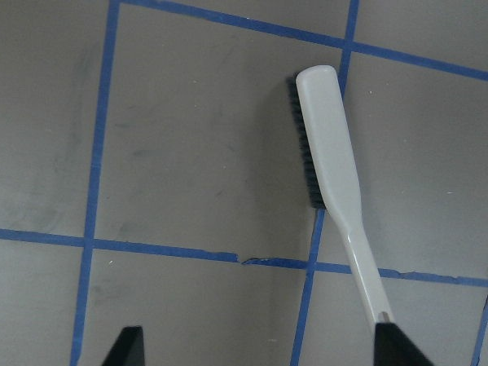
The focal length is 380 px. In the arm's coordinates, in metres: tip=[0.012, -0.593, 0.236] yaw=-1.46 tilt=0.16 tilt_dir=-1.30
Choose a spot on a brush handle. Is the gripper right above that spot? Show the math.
Brush handle: at (317, 83)
Spot straight below the gripper: (205, 236)
Gap right in the picture ≈ 0.100 m
Gap up in the picture ≈ 0.147 m
Picture right, in the arm's axes = (cos(yaw), sin(yaw)) = (cos(-1.46), sin(-1.46)) = (0.111, -0.994)
Picture up, in the arm's axes = (-sin(yaw), cos(yaw)) = (0.994, 0.111)
Move = gap right × picture right + gap up × picture up = 0.100 × (0.111, -0.994) + 0.147 × (0.994, 0.111) = (0.157, -0.083) m
Goal = tip + move = (0.012, -0.593) + (0.157, -0.083) = (0.169, -0.676) m
Length of the move = √(0.157² + (-0.083)²) = 0.178 m
Lined up (within 0.02 m)? 0.178 ≥ 0.02, so no
